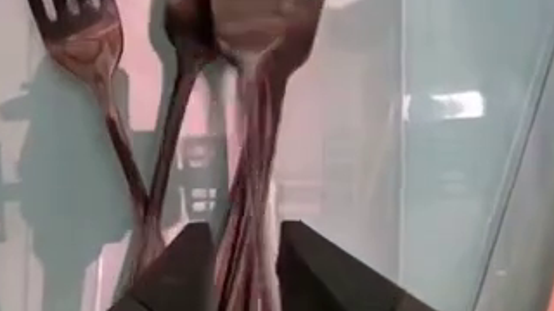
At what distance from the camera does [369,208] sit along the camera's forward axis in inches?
8.39

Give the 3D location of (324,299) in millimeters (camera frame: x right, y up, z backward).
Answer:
(6, -20, -79)

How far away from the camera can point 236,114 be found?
0.180 meters

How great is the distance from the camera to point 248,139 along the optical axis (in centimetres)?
18.1

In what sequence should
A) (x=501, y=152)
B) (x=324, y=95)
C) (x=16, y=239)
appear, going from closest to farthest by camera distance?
(x=16, y=239) → (x=324, y=95) → (x=501, y=152)

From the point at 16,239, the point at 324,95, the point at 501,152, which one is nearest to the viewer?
the point at 16,239

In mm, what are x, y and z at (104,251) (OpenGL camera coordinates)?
(-57, -32, -180)

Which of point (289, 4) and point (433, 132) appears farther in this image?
point (433, 132)

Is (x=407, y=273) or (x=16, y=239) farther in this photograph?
(x=407, y=273)

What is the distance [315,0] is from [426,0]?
0.055 meters

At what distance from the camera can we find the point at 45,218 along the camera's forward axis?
173 millimetres

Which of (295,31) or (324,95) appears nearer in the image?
(295,31)

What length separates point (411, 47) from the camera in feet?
0.701

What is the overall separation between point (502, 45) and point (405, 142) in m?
0.053

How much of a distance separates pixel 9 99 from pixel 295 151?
9.7cm

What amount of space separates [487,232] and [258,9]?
0.128 meters

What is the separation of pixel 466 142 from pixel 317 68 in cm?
6.6

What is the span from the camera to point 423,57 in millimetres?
216

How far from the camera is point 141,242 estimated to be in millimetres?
182

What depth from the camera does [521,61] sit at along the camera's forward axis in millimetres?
230

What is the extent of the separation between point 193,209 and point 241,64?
50 millimetres

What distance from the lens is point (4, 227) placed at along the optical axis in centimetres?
16.9

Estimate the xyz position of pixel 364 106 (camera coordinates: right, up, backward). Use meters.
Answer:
(0.030, 0.017, -0.209)
